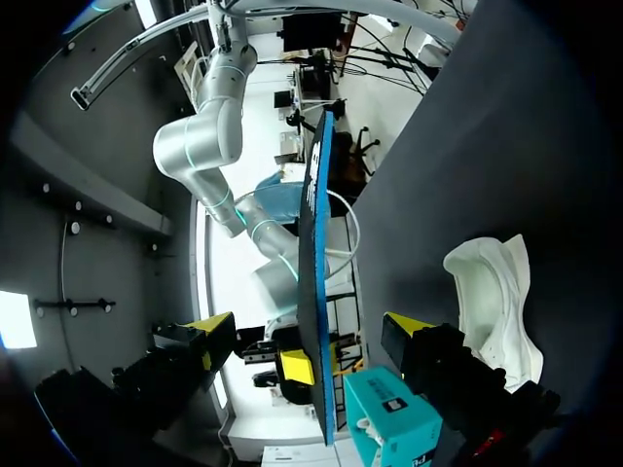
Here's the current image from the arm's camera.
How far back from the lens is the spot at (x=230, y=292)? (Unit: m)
3.014
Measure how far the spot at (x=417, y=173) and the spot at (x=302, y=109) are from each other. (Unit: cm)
352.3
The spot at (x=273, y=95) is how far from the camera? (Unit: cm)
379.0
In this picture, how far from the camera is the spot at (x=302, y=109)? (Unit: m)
3.157
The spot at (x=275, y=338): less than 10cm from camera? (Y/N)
N
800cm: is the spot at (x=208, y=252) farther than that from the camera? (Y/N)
N
